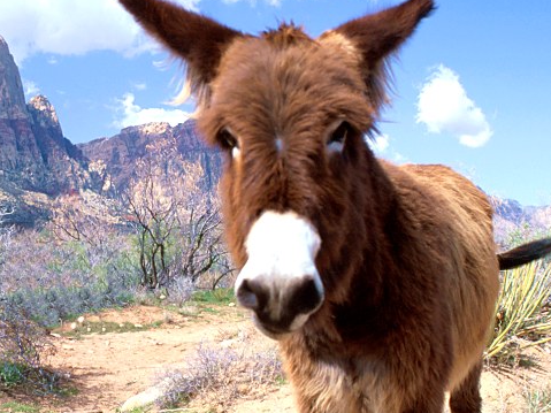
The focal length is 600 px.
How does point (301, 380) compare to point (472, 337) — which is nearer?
point (301, 380)

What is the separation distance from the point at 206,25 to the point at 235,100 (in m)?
0.72

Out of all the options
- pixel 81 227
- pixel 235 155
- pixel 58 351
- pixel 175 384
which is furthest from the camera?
pixel 81 227

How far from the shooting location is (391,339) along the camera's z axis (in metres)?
2.65

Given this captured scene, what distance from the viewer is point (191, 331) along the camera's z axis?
13.4m

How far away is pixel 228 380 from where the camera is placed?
833 centimetres

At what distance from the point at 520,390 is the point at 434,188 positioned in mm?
5029

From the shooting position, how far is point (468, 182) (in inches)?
202

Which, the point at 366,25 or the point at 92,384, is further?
the point at 92,384

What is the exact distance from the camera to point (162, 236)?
70.3 feet

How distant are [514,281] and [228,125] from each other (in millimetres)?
8074

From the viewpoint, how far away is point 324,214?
2.07m

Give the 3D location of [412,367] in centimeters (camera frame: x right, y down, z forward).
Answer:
(61, 71, 266)

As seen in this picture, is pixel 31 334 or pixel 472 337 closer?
pixel 472 337

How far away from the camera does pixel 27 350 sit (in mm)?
9230

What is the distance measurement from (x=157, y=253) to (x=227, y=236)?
62.9 ft

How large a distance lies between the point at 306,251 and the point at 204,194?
23.4 m

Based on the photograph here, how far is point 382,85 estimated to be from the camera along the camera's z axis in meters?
2.74

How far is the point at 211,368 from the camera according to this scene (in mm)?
8459

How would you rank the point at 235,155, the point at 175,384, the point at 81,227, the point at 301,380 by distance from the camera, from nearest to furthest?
the point at 235,155 → the point at 301,380 → the point at 175,384 → the point at 81,227

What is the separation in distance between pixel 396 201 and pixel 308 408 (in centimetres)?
108

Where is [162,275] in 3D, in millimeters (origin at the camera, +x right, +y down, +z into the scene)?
(-3627, 2211, 19738)

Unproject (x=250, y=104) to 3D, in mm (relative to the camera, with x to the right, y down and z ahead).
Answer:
(-90, -368, 2130)
